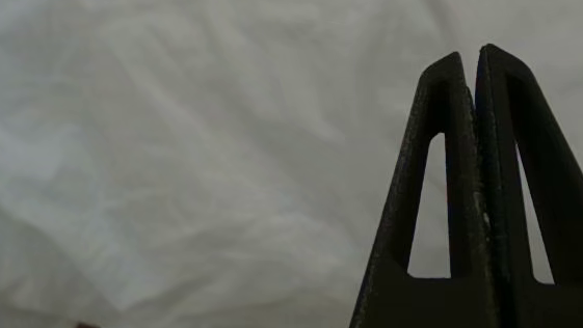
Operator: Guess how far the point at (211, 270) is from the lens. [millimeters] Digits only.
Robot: 537
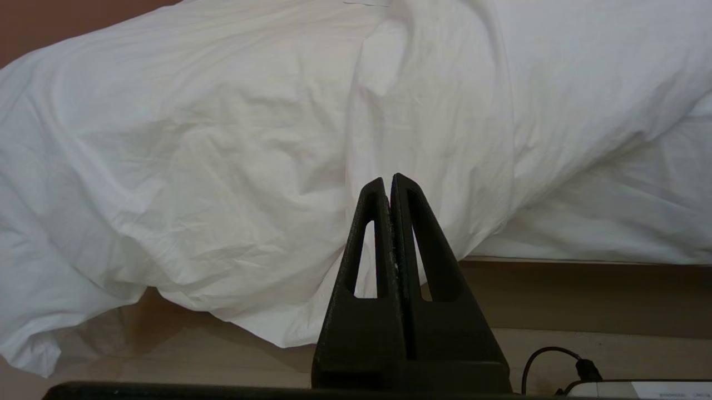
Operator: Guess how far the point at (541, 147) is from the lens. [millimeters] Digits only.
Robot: 389
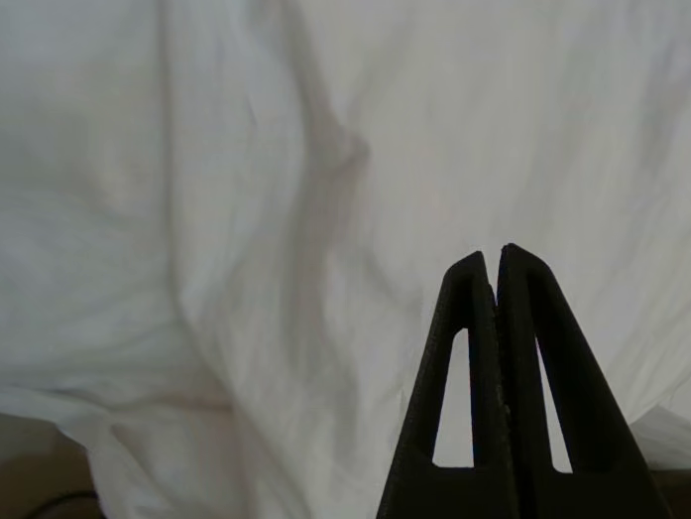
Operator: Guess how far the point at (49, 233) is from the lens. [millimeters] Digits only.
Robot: 296
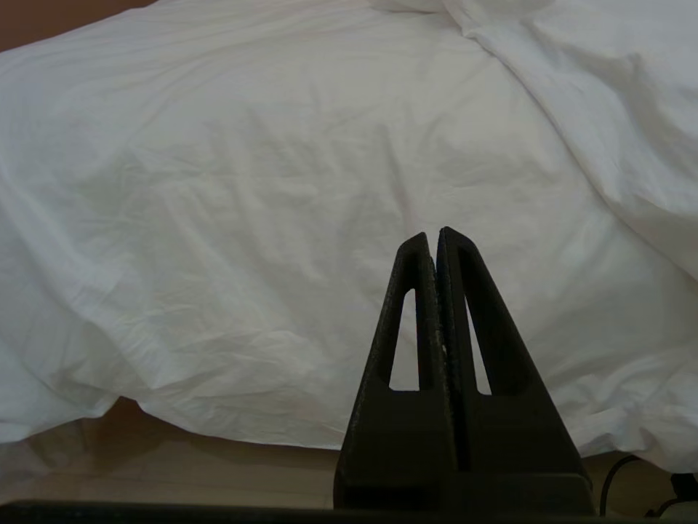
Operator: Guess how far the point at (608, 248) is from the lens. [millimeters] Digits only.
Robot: 393
